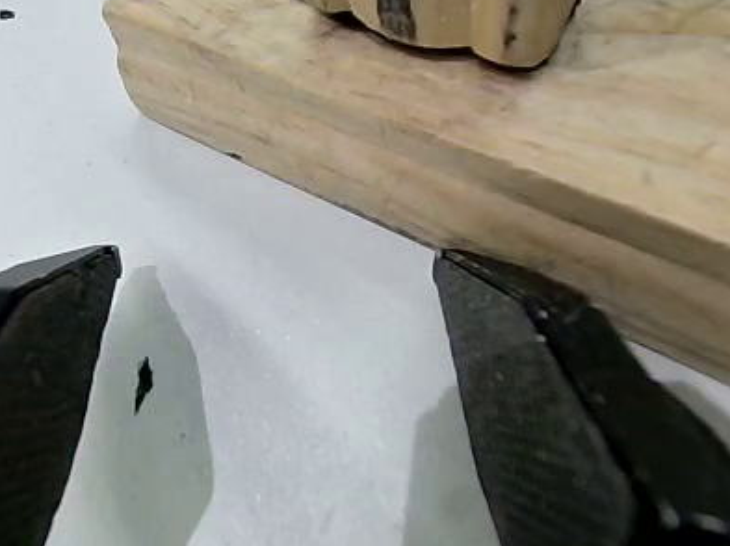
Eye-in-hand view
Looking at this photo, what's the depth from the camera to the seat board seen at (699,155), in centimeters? Approximately 8.0 cm
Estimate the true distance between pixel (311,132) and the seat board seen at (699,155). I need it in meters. Approximately 0.058 m
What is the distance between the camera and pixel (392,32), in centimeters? Approximately 8.8 cm
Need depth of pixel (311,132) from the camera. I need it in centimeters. Approximately 10.0 cm
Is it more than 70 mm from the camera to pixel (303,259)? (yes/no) Yes
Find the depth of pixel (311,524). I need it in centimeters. Approximately 9.3 cm
